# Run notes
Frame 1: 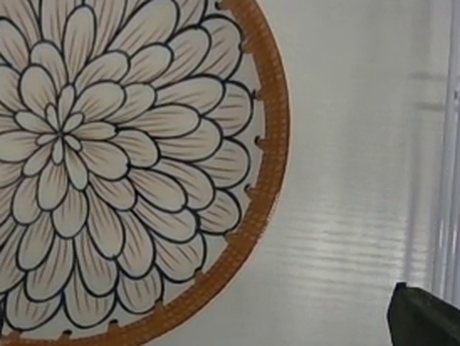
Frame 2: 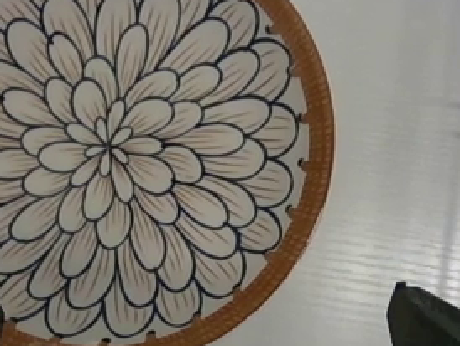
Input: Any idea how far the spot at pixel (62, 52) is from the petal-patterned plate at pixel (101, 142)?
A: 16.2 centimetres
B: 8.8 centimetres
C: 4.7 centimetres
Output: C
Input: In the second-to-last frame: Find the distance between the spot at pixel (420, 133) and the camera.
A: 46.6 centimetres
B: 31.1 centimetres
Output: B
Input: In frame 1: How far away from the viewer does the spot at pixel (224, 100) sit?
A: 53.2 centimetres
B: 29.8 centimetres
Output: B
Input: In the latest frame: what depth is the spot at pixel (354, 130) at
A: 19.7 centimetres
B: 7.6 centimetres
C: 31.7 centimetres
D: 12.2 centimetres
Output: C
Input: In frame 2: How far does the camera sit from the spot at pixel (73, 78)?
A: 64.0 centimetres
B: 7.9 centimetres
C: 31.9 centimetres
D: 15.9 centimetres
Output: C
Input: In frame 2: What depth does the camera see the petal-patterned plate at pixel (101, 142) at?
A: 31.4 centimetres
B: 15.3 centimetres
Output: A
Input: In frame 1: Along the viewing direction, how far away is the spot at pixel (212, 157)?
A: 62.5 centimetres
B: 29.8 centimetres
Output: B
